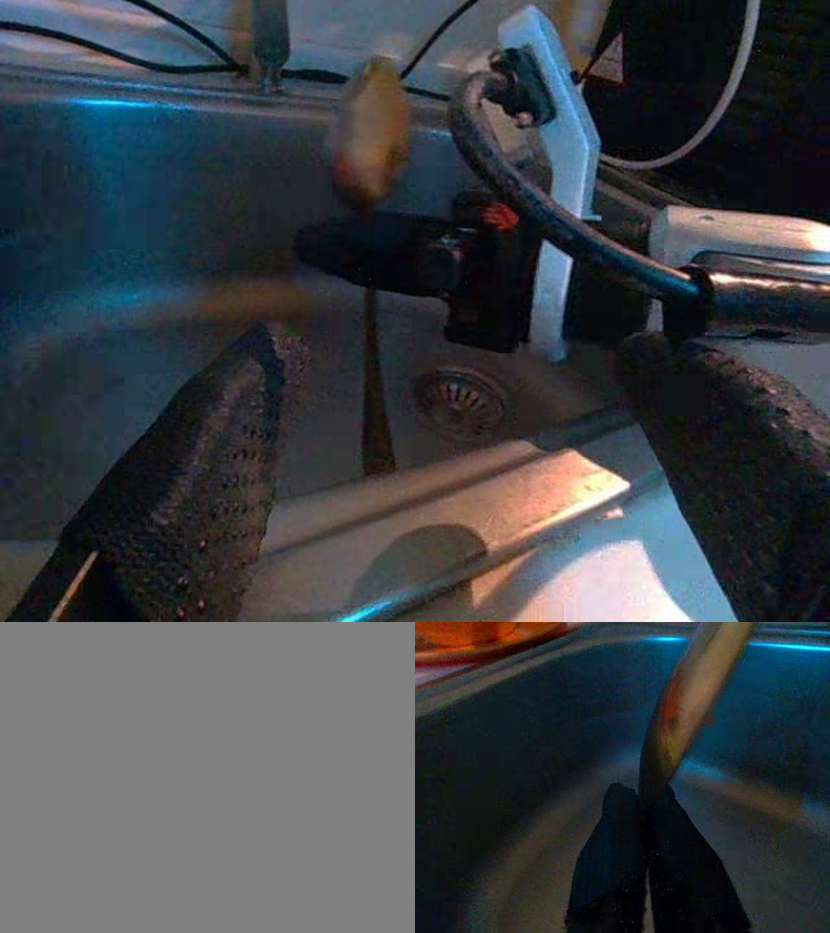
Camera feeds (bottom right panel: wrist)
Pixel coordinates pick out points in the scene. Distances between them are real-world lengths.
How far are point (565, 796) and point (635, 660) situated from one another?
0.572 ft

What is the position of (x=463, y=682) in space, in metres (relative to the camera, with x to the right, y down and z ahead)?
(-0.131, -0.078, 0.216)

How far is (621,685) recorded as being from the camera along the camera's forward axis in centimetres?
29.4

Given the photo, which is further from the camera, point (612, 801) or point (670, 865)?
point (612, 801)

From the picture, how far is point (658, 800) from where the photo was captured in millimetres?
79

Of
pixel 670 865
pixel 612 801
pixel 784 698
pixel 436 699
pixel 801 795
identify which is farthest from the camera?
pixel 801 795

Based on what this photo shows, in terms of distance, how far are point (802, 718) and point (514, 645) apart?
0.289m

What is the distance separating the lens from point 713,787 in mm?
313

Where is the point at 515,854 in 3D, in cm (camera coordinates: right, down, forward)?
(-10.9, 8.2, 26.8)

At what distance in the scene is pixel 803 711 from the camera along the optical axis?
0.761 feet

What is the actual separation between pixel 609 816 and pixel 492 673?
218mm

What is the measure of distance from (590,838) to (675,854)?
23 mm

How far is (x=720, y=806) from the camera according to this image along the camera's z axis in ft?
0.991

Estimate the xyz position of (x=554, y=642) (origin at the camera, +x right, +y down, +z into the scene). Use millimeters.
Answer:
(-73, -143, 279)

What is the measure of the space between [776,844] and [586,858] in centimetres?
27.1

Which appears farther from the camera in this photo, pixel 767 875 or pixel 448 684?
pixel 767 875

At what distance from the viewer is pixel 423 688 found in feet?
0.685

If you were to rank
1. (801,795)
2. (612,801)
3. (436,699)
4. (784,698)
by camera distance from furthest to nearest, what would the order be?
(801,795)
(784,698)
(436,699)
(612,801)

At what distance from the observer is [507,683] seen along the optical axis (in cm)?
23.0

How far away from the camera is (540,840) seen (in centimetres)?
28.2

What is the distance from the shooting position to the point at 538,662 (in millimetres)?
249

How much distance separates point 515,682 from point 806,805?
1.036ft

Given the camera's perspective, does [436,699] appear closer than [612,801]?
No
